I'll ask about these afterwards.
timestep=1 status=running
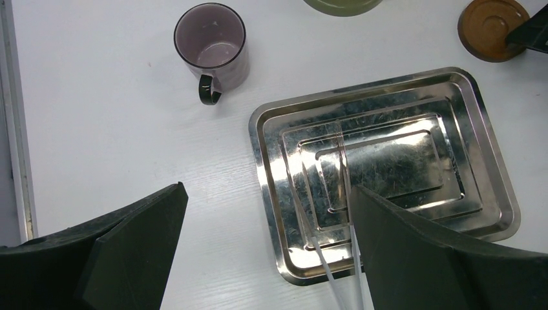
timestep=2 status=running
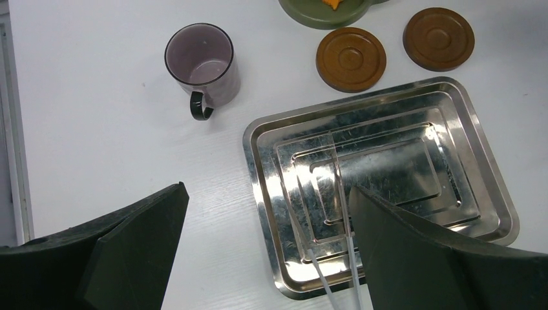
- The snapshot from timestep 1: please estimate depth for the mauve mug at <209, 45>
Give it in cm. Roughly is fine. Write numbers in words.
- forty-one centimetres
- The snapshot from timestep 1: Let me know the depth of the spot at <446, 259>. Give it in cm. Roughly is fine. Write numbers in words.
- six centimetres
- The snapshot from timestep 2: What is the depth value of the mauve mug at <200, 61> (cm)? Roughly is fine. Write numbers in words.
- forty-two centimetres
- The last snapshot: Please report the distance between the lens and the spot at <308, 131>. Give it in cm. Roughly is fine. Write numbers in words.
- forty-two centimetres
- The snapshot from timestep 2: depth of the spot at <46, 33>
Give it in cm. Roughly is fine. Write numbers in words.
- forty-six centimetres
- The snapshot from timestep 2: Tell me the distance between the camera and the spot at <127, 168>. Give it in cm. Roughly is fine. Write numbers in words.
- forty-one centimetres
